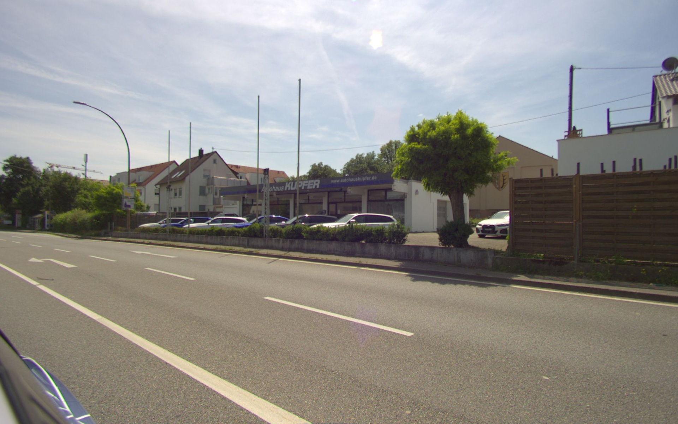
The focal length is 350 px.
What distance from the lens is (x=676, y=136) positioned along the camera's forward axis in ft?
49.3

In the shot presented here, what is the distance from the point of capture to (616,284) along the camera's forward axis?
644 cm

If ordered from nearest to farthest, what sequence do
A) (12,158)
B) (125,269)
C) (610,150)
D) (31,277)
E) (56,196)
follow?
(31,277), (125,269), (610,150), (56,196), (12,158)

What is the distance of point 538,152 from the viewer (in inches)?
1937

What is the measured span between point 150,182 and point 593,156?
70.4 metres

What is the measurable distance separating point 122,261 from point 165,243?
27.6 ft

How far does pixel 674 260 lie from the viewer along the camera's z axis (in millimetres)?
6671

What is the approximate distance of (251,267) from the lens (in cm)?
1058

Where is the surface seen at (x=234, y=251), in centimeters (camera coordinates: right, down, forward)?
(-418, 166, 1486)

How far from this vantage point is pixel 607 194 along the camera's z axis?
7.33m

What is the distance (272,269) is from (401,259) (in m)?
3.89

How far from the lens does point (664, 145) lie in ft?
50.0

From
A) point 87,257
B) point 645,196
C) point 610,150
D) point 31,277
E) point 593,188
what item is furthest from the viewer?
point 610,150

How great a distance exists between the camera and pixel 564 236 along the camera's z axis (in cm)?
784

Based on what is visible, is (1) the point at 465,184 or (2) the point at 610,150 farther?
(2) the point at 610,150

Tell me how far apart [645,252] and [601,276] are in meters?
0.95

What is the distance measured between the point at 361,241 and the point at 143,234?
18.7m

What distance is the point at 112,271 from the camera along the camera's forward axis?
10.0 m

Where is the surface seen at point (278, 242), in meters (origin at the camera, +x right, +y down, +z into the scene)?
(-2.35, 1.31, 14.87)

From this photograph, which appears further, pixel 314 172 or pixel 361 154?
pixel 314 172

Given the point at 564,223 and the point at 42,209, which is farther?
the point at 42,209

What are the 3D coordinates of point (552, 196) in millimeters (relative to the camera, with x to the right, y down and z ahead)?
(4954, -304, 7978)

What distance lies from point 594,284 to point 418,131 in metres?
5.63
